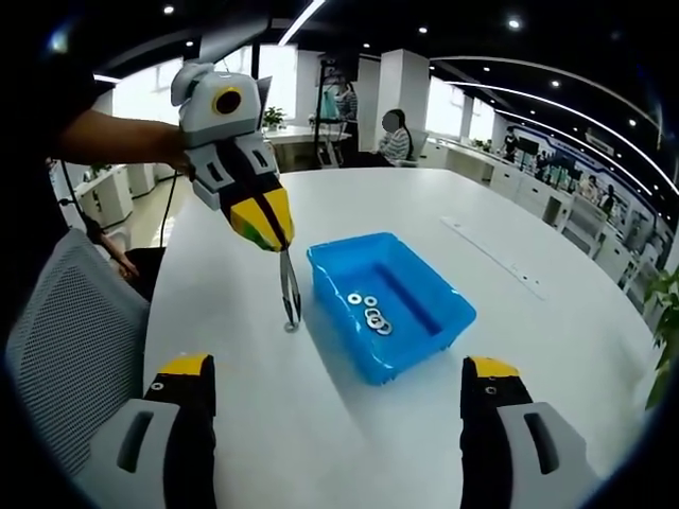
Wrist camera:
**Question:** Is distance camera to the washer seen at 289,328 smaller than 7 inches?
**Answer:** no

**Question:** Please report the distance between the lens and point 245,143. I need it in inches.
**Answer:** 7.1 inches

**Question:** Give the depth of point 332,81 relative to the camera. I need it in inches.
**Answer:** 57.3 inches

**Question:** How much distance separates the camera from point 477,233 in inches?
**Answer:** 17.6 inches

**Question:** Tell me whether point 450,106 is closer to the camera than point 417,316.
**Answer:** no

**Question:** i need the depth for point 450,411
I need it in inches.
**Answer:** 6.1 inches

